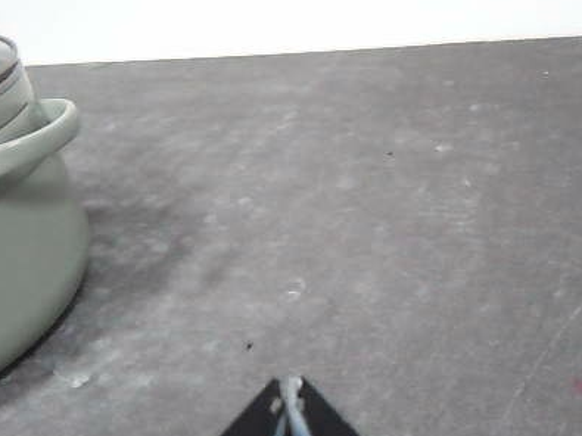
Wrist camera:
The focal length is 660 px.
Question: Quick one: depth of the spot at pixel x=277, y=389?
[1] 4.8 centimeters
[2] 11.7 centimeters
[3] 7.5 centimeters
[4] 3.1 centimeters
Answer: [2]

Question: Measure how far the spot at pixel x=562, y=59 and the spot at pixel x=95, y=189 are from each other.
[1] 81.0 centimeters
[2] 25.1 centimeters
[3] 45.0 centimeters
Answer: [3]

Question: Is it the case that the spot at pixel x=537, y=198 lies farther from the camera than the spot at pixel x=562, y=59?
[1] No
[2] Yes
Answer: [1]

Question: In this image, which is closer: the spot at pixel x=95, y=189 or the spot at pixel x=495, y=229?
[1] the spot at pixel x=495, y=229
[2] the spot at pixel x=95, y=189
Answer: [1]

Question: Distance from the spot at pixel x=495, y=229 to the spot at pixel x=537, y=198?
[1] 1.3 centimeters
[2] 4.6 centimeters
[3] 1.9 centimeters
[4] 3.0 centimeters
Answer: [2]

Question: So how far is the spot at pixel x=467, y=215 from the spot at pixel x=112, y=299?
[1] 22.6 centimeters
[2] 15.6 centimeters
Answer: [1]

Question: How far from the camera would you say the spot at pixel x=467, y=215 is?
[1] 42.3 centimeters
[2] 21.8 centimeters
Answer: [1]

